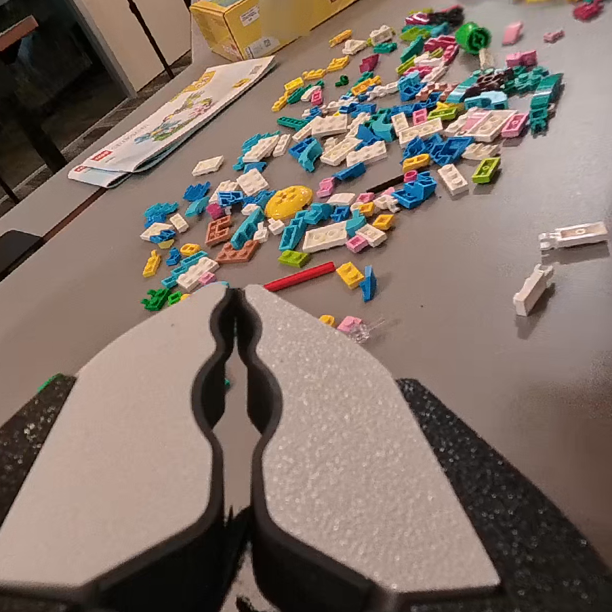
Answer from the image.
Q: Estimate the distance between the camera and the point at (341,297). In cm, please. Number only.
A: 25.7
Q: which one is more distant the point at (496,132) or the point at (144,337)
A: point at (496,132)
Q: Distance of the point at (211,520) from the lens in cm? Number only.
A: 6.8
Q: For this photo, is the point at (247,279) or the point at (280,82) closer to the camera?
A: point at (247,279)
